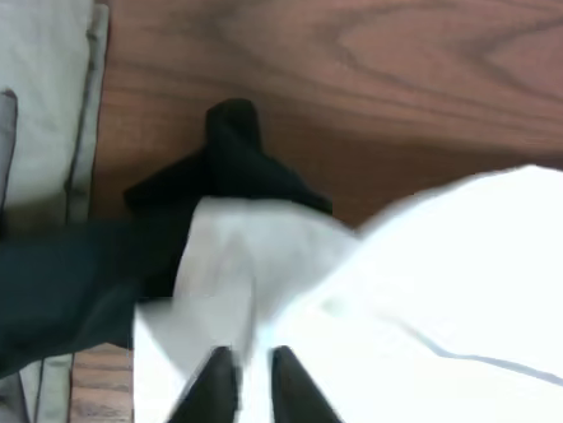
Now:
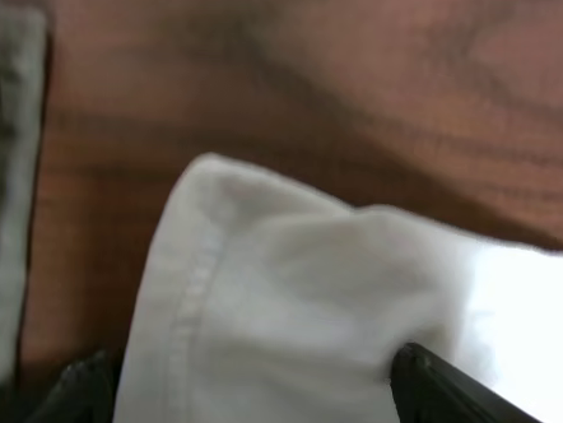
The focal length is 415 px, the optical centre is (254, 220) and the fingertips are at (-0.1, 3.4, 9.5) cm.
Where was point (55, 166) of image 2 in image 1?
[111, 87]
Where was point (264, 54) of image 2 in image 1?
[224, 35]
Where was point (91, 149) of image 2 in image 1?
[130, 79]
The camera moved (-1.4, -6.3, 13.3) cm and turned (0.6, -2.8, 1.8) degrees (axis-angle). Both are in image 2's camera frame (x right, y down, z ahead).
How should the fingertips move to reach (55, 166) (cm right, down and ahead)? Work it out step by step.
Same point in image 1: (111, 87)
Lens distortion: small
Corrected for the turn = (111, 87) rotated by (-0.6, 2.8, -1.8) degrees = (130, 98)
Disparity in x = 130 - 55 = 75 px
Pixels from centre = 130 - 254 = -124 px
Depth = (focal length × move right - pixels from centre × move ahead) / disparity = (415 × (-1.4) - (-124) × 13.3) / 75 = (-581 - (-1649.2)) / 75 = 1068.2 / 75 = 14.2 cm
Right of the camera = (x - centre x) × depth / focal length = (55 - 254) × 14.2 / 415 = -6.8 cm
Down from the camera = (y - centre y) × depth / focal length = (166 - 220) × 14.2 / 415 = -1.8 cm
Offset = (right, down, depth) - fingertips = (-6.8, -1.8, 14.2) - (-0.1, 3.4, 9.5) = (-6.7, -5.2, 4.7) cm
Is that point where the fingertips would close? no
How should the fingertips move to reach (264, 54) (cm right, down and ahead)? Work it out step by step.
Same point in image 1: (224, 35)
Lens distortion: small
Corrected for the turn = (224, 35) rotated by (-0.6, 2.8, -1.8) degrees = (239, 41)
Disparity in x = 239 - 264 = -25 px
Pixels from centre = 239 - 254 = -15 px
Depth = (focal length × move right - pixels from centre × move ahead) / disparity = (415 × (-1.4) - (-15) × 13.3) / (-25) = (-581 - (-199.5)) / (-25) = -381.5 / (-25) = 15.3 cm
Right of the camera = (x - centre x) × depth / focal length = (264 - 254) × 15.3 / 415 = 0.4 cm
Down from the camera = (y - centre y) × depth / focal length = (54 - 220) × 15.3 / 415 = -6.1 cm
Offset = (right, down, depth) - fingertips = (0.4, -6.1, 15.3) - (-0.1, 3.4, 9.5) = (0.5, -9.5, 5.8) cm
Is that point where the fingertips would close? no
